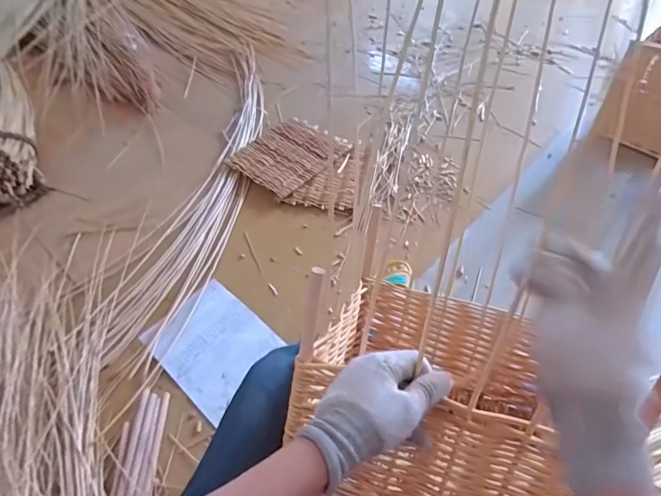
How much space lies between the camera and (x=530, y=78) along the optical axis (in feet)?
5.089

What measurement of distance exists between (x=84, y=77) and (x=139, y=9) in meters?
0.512

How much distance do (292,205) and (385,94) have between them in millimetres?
577

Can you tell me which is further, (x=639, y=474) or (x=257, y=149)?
(x=257, y=149)

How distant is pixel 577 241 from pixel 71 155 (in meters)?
1.487

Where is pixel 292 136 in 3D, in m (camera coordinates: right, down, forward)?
(-0.116, -0.345, 1.387)

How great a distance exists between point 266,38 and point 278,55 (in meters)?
0.163

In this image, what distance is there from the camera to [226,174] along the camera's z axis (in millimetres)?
1318

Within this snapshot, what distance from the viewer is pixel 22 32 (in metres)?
1.764

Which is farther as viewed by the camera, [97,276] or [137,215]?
[137,215]

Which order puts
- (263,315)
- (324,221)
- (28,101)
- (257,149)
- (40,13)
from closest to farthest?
(263,315) < (324,221) < (257,149) < (28,101) < (40,13)

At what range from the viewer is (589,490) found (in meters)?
0.274

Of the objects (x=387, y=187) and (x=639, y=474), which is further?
(x=387, y=187)

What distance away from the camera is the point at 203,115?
1.517 metres

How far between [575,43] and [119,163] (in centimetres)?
164.9

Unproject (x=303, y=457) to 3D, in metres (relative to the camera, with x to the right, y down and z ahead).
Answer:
(-0.021, 0.162, 0.346)

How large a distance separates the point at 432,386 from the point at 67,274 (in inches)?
39.76

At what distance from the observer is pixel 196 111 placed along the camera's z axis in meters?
1.530

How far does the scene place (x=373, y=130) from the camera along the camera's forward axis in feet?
4.649

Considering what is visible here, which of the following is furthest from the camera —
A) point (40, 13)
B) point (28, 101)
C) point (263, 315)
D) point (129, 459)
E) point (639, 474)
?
point (40, 13)

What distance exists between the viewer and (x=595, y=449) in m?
0.278

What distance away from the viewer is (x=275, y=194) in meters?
1.244

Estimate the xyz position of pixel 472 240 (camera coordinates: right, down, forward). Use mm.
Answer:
(362, -20, 1138)
